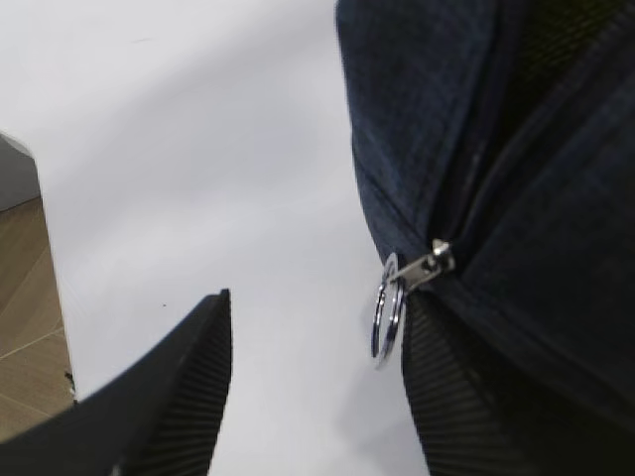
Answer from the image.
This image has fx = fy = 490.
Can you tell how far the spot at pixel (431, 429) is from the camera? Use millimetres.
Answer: 99 millimetres.
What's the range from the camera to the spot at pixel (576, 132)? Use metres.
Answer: 0.061 metres.
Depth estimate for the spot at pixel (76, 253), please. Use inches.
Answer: 9.4 inches.
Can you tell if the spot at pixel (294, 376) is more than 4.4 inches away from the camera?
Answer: Yes.
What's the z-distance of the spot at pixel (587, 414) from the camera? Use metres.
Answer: 0.070 metres.
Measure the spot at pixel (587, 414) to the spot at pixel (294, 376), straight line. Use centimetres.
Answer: 13.8 centimetres.
